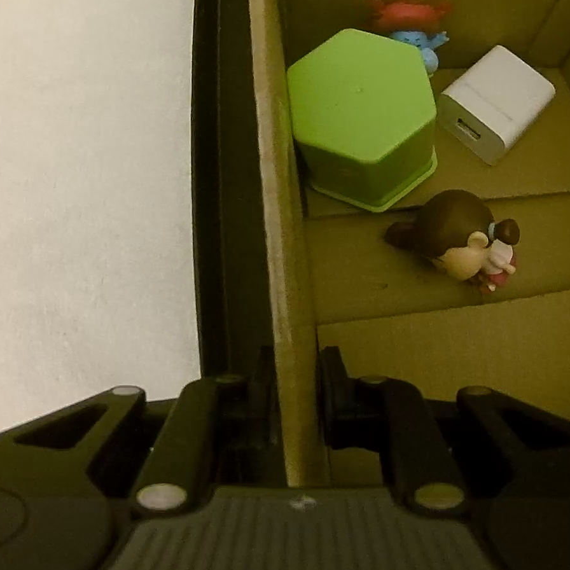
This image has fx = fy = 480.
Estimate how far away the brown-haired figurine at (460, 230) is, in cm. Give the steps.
True span ≈ 3.0 cm
Endpoints: (439, 270), (478, 197)
Span in the image = sqrt((478 - 439)^2 + (270 - 197)^2) = 83 px
Distance = focal length * true span / span in the image = 480 * 3.0 / 83 = 17.3 cm
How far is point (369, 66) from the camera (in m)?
0.148
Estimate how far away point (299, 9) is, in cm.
16.3
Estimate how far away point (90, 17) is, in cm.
24.7
